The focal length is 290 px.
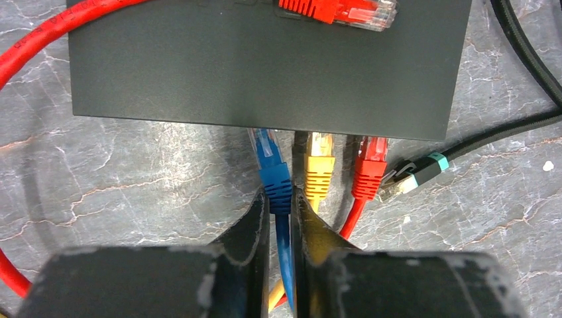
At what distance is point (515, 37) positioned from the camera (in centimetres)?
15.0

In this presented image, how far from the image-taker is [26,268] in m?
0.14

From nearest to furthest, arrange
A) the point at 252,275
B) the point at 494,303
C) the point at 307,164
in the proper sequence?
the point at 494,303 → the point at 252,275 → the point at 307,164

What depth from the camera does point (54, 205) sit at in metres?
0.14

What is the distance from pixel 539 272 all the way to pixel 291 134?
200mm

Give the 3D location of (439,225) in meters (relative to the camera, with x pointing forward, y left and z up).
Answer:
(0.175, -0.094, -0.040)

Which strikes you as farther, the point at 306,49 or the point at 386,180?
the point at 386,180

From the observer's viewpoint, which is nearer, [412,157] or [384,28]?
[384,28]

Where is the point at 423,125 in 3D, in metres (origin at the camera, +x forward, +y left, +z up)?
(0.129, -0.062, 0.016)

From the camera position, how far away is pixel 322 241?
8.2 cm

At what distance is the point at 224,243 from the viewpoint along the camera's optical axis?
0.08 metres

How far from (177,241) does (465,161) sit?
0.17 metres

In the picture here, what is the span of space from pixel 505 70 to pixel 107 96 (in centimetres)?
19.9

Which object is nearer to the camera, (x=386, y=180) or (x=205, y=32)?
(x=205, y=32)

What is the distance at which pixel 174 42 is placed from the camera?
10.8 centimetres

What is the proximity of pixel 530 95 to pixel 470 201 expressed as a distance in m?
0.07

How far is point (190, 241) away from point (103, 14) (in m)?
0.11

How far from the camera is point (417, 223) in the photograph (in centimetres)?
17.2

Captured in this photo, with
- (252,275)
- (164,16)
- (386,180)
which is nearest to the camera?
(252,275)

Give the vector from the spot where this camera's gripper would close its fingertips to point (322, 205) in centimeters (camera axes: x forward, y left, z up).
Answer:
(1.0, -2.2, -0.7)

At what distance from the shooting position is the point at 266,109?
0.12m

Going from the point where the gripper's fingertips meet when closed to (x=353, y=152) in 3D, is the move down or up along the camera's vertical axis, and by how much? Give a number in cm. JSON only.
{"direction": "up", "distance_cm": 2.3}

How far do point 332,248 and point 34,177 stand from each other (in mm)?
143

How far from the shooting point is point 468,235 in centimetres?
18.0

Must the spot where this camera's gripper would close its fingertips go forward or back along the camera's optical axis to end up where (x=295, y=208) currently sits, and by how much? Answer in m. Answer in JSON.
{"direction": "back", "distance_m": 0.036}

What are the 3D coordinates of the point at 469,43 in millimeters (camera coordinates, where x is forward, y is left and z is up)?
(152, -99, 63)

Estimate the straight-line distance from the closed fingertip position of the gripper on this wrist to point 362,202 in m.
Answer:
0.04
